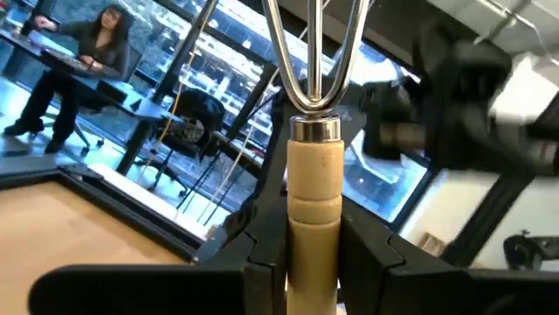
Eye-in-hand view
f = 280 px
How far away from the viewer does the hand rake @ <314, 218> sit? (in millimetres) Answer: 84 millimetres.
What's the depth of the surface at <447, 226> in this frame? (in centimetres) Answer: 297.3 centimetres.
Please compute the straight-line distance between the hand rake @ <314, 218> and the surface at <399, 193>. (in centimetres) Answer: 351.9 centimetres.
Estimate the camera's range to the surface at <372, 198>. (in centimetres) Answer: 335.2 centimetres.
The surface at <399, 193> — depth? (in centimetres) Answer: 330.6 centimetres.
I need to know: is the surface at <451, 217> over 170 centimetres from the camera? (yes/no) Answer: Yes.
